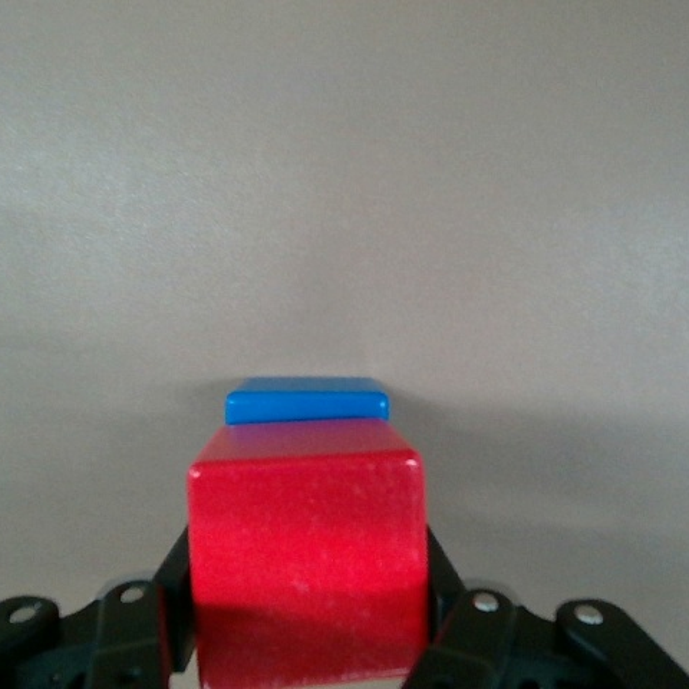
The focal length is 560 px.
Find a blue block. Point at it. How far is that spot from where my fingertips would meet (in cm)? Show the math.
Where the fingertips would meet: pixel (317, 549), depth ~ 16.4 cm
Blue block: pixel (309, 401), depth ~ 16.8 cm
Ahead = object depth - fingertip depth = 16.8 - 16.4 = 0.4 cm
Right of the fingertips ~ -0.3 cm
Down from the fingertips ~ -4.3 cm
Distance = sqrt(ahead**2 + right**2 + down**2) = sqrt(0.4**2 + (-0.3)**2 + (-4.3)**2) = 4.3 cm
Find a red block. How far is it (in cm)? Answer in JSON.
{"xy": [305, 561], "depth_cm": 11.8}
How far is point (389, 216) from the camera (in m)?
0.214
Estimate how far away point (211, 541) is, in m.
0.117
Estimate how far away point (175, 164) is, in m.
0.209
